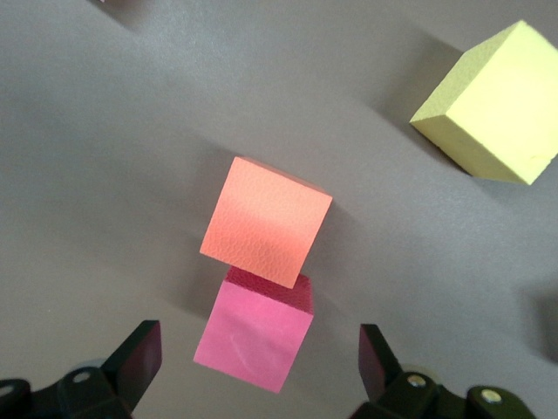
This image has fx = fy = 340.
> Which side of the yellow block at (x=491, y=113) do I nudge, right or left, so it ends up closer to the middle of the image?
[1] right [2] left
[1]
> Is pulling the yellow block at (x=491, y=113) to the right in the photo a way to move it away from the orange block at (x=270, y=213)?
[1] yes [2] no
[1]
> If the items were numbered upward starting from the bottom of the picture, which of the orange block at (x=270, y=213) or the magenta block at (x=260, y=319) gets the smaller number?
[1] the magenta block [2] the orange block
[1]
